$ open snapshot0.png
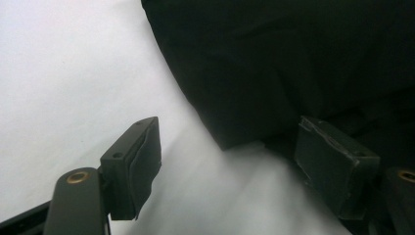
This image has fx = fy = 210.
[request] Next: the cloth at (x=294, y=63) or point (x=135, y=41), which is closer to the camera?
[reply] the cloth at (x=294, y=63)
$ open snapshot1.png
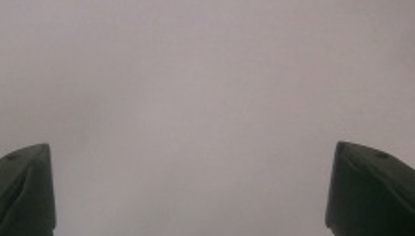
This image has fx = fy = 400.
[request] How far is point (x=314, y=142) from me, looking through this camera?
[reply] ~9.7 inches
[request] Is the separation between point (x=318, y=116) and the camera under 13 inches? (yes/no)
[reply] yes
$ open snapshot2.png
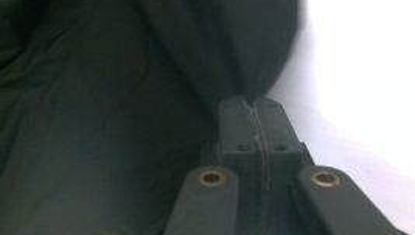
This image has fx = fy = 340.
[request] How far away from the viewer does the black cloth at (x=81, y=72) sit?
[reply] ~6.6 inches
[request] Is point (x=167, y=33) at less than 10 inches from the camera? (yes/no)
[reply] yes
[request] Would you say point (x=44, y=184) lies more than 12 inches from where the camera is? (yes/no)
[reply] no
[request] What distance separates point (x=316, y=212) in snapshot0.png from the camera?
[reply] ~4.7 inches
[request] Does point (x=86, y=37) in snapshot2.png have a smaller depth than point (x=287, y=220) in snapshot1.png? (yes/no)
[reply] yes
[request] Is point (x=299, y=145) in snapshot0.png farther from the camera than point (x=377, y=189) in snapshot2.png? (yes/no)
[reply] no
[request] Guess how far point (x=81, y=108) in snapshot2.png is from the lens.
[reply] ~6.4 inches
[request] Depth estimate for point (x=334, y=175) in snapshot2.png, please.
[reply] ~2.8 inches
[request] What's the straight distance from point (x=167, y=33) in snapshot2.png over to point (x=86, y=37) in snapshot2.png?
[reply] ~1.8 inches
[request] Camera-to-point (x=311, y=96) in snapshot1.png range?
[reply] ~10.1 inches
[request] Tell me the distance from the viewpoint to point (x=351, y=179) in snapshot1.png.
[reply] ~3.7 inches
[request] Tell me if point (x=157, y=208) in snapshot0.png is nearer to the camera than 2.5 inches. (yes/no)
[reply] no
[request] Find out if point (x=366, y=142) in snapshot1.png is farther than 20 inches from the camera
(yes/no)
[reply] no
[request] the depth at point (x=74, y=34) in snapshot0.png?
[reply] ~6.2 inches
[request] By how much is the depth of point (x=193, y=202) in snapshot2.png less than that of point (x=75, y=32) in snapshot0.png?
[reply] 3.7 inches
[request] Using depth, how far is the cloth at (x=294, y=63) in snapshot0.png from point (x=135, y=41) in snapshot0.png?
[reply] ~4.7 inches
